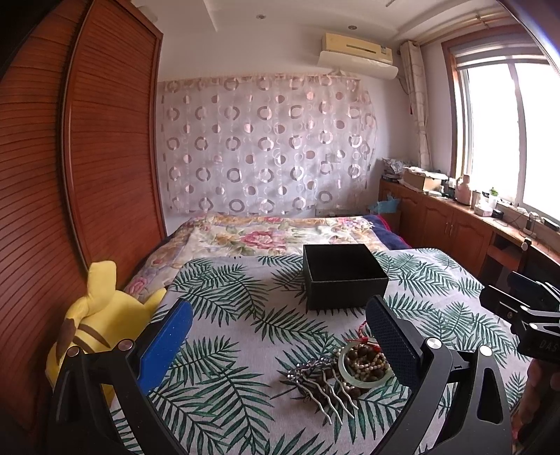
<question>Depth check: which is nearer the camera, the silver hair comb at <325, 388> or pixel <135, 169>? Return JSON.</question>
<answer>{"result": "silver hair comb at <325, 388>"}</answer>
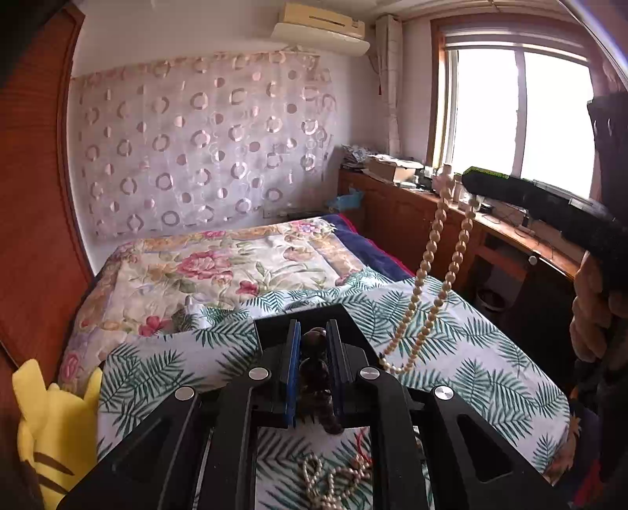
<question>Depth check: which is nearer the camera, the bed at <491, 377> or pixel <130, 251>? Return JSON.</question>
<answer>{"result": "bed at <491, 377>"}</answer>
